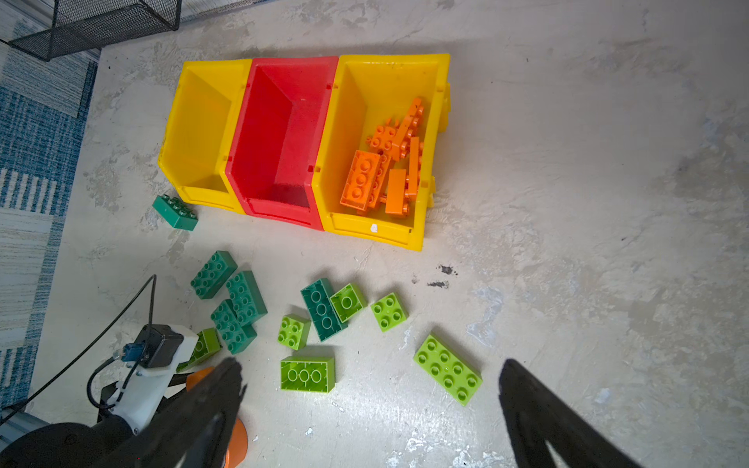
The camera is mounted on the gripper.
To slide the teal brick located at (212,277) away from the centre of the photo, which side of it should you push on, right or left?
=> right
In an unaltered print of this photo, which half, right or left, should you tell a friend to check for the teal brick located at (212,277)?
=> left
